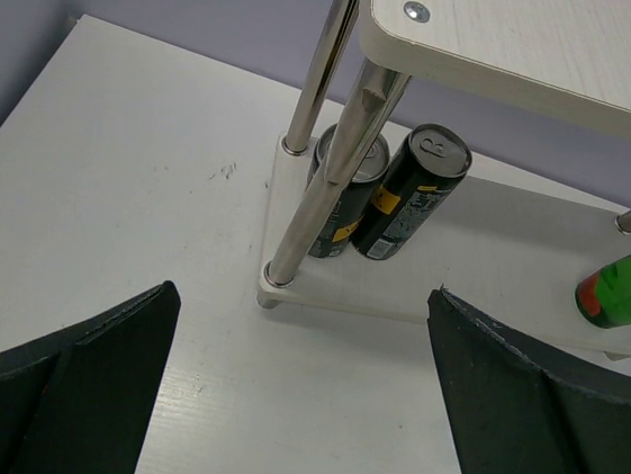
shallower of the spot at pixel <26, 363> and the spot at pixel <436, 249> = spot at pixel <26, 363>
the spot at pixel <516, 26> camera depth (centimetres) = 20.2
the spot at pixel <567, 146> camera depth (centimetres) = 63.6
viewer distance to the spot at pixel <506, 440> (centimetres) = 8.6
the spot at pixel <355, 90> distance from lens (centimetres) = 21.8
